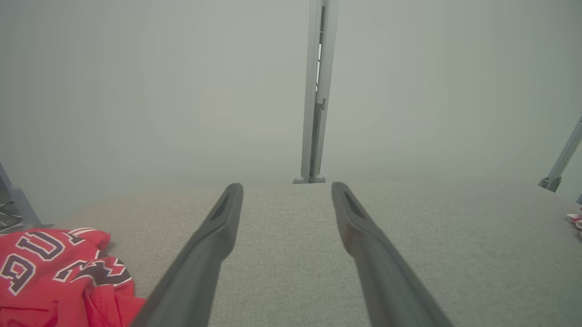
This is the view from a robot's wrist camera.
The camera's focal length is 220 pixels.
Range to the spot at <54, 71>? Measure in mm. Reply in plain English.
=> Around 554 millimetres.
Range to the spot at <462, 175>? Measure in mm. Reply in plain English.
=> Around 833 millimetres.
Range to the spot at <297, 296>? Measure in mm. Reply in plain English.
=> Around 237 millimetres.
Range to the spot at <517, 26>? Measure in mm. Reply in plain English.
=> Around 611 millimetres.
Range to the spot at <73, 272>? Measure in mm. Reply in plain English.
=> Around 228 millimetres.
Range to the spot at <355, 219>? Measure in mm. Reply in plain English.
=> Around 82 millimetres.
Distance of the spot at <60, 41> from the lens? Measure in mm. Reply in plain English.
=> Approximately 525 millimetres.
